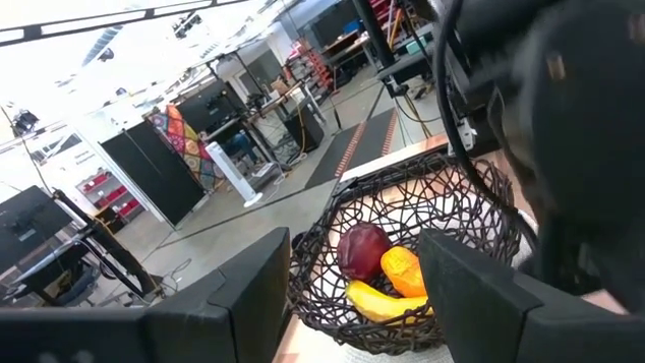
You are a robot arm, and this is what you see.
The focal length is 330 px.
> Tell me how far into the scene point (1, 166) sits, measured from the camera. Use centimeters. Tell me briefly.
The distance from the camera to point (1, 166) is 415.8 centimeters.
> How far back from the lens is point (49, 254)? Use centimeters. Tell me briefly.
From where the picture was taken, point (49, 254) is about 256.4 centimeters away.
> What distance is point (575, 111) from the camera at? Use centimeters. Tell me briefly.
The camera sees point (575, 111) at a depth of 11.0 centimeters.
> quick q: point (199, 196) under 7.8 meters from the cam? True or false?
True
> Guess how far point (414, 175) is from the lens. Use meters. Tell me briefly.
Point (414, 175) lies at roughly 0.687 meters from the camera.
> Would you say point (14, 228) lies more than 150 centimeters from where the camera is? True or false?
True
